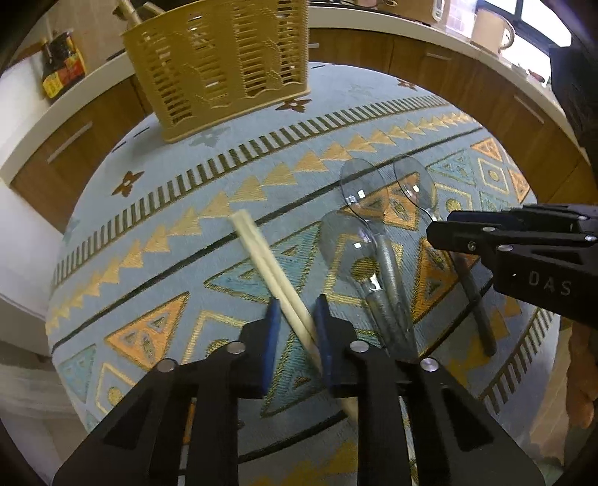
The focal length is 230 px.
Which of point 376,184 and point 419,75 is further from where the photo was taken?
point 419,75

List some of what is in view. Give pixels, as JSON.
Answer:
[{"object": "cream enamel pot", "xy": [489, 28]}, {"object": "white countertop", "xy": [391, 25]}, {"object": "labelled sauce bottle", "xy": [62, 67]}]

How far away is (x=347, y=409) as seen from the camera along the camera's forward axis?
103 mm

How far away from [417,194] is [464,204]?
0.050m

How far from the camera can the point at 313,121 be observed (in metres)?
0.208

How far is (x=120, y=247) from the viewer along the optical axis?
0.153 metres

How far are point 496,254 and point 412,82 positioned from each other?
2.269ft

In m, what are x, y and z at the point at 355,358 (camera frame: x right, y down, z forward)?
(0.021, 0.040, 0.075)

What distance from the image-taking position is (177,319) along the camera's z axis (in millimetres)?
128

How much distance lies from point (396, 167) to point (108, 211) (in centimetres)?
27.9

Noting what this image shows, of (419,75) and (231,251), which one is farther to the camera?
(419,75)

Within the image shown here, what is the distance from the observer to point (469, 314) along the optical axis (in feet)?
0.396

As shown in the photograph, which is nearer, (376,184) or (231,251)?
(231,251)

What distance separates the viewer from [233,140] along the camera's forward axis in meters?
0.199

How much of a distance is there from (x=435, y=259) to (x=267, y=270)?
0.114m

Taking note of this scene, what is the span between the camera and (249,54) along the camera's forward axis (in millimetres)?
161

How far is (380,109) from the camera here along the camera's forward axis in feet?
0.726

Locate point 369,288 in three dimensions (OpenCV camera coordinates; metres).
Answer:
(0.043, 0.024, 0.134)
